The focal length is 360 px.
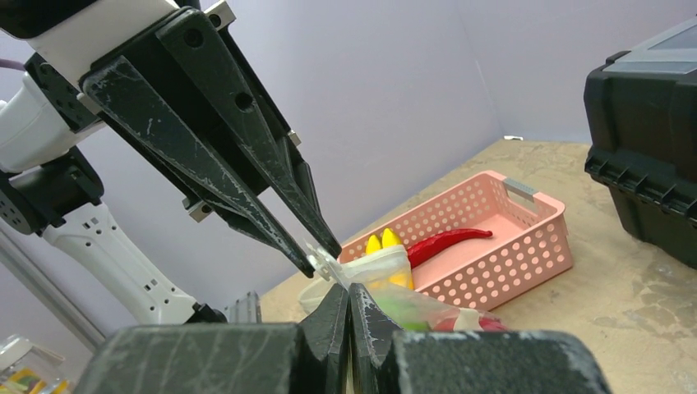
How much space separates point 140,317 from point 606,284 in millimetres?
564

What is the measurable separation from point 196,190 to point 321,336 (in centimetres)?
13.3

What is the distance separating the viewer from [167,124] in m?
0.152

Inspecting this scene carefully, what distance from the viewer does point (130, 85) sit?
0.477ft

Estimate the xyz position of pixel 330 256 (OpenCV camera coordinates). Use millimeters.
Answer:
(-11, 25, 164)

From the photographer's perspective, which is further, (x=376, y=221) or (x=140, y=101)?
(x=376, y=221)

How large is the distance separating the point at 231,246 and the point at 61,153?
0.447m

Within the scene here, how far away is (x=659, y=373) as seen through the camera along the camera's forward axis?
0.295 m

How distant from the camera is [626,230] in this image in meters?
0.430

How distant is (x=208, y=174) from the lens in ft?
0.515

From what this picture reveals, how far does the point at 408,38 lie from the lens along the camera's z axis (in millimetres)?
814

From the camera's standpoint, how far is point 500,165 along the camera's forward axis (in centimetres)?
78.2

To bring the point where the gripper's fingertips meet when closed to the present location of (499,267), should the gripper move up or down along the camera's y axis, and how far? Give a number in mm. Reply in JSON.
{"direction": "down", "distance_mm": 41}

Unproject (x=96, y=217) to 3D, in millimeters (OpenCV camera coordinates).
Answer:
(-324, 21, 444)

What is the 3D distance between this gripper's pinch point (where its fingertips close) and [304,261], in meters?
0.027

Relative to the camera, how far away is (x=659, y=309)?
13.38 inches

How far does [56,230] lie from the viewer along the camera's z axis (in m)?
0.413

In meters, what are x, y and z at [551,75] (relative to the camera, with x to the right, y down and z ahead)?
(0.388, -0.248, 0.699)

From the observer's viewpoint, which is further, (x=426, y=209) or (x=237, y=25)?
(x=237, y=25)

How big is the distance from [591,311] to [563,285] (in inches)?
1.98

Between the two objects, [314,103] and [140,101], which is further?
[314,103]

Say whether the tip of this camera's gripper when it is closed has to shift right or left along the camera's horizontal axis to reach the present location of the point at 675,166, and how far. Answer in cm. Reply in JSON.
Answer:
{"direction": "right", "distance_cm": 27.2}

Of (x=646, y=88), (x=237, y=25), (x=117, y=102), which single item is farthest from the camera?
(x=237, y=25)

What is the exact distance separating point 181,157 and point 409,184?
76.0 cm

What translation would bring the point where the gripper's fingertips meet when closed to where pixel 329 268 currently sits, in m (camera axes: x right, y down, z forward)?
(-0.009, -0.006, 0.011)

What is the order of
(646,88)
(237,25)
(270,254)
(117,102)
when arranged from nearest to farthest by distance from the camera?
(117,102), (646,88), (237,25), (270,254)

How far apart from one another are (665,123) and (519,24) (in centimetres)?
50.2
